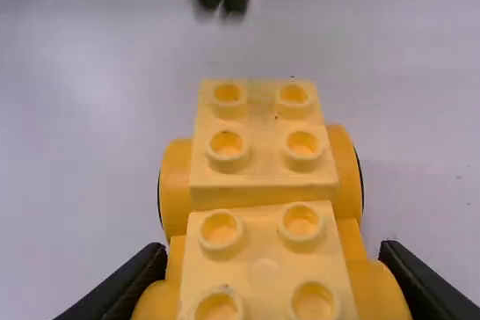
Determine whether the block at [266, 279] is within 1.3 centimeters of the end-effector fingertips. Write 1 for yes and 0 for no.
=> 0
